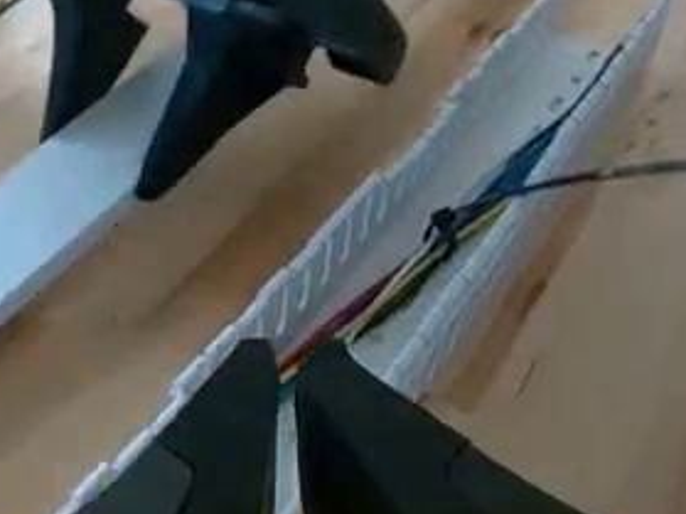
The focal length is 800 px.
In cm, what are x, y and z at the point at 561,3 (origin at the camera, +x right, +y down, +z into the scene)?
(11.8, -14.0, 46.4)

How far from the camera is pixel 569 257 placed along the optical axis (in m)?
0.337

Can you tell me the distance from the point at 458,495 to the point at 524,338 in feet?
0.807

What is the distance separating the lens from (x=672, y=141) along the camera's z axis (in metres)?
0.395

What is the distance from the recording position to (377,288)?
30.7 cm

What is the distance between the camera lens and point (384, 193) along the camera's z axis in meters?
0.317

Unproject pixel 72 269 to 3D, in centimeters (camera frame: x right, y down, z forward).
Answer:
(-10.9, 0.5, 31.0)

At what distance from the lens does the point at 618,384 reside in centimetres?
29.6

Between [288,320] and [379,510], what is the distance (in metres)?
0.211

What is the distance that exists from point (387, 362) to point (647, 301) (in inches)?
4.27

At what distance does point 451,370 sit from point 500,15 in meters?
0.252

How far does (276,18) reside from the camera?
0.272 metres

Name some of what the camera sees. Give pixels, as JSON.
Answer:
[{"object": "cables", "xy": [470, 217]}]

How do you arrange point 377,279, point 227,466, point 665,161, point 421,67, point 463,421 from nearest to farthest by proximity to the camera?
point 227,466, point 463,421, point 377,279, point 665,161, point 421,67

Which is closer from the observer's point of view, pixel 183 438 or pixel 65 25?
pixel 183 438

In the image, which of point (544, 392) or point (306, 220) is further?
point (306, 220)

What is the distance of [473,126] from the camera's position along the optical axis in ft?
1.241

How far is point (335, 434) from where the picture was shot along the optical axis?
8.0 cm
